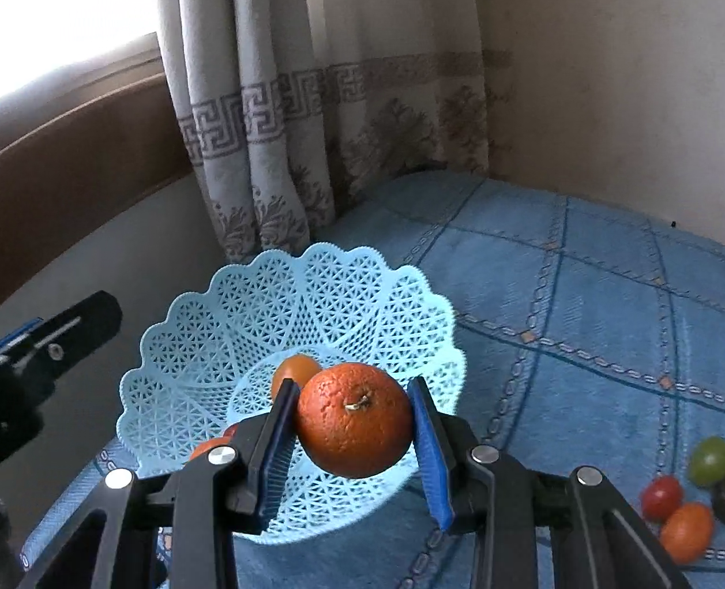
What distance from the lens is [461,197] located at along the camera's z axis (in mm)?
432

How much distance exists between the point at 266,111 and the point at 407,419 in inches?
9.48

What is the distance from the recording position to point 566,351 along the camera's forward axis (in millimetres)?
232

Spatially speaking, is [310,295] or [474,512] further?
[310,295]

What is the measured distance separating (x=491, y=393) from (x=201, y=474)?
198mm

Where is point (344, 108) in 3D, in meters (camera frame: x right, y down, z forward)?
(-0.020, -0.218, 0.377)

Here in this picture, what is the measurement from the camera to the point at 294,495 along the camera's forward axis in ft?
0.56

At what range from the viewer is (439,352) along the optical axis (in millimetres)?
201

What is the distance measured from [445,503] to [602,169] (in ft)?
3.65

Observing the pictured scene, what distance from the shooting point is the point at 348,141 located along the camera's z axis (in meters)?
0.40

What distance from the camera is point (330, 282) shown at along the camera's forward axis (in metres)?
0.28

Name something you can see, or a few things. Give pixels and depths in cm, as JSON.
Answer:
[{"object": "dimpled orange", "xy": [354, 420], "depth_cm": 9.7}, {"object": "lacy blue plastic basket", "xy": [218, 332], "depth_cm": 26.3}]

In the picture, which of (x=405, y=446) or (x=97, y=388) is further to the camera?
(x=97, y=388)

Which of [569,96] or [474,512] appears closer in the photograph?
[474,512]

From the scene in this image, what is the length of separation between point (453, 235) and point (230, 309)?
23.1cm

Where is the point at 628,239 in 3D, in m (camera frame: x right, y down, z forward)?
(0.313, -0.065, 0.329)

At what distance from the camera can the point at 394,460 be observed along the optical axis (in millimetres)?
101

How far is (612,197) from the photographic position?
0.86 m
